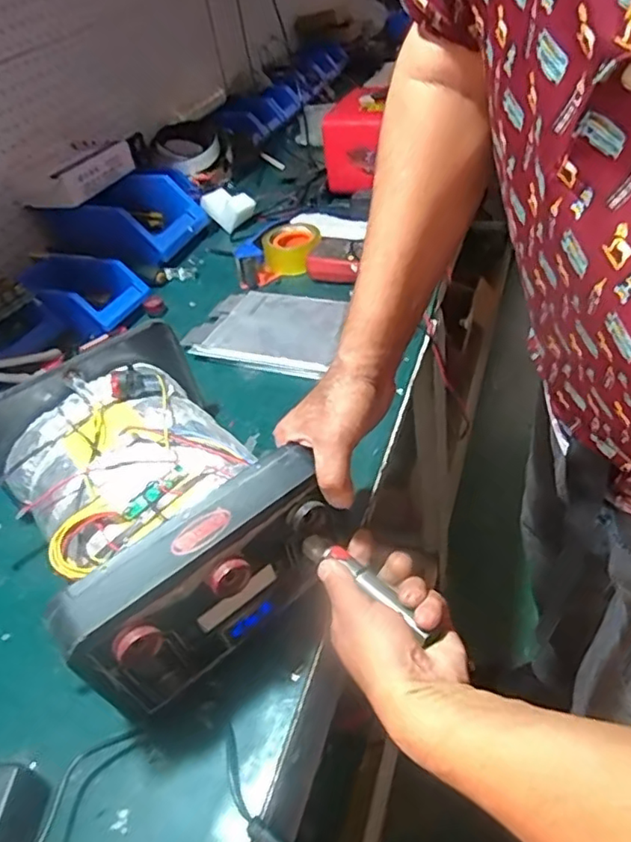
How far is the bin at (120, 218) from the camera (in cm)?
106.8
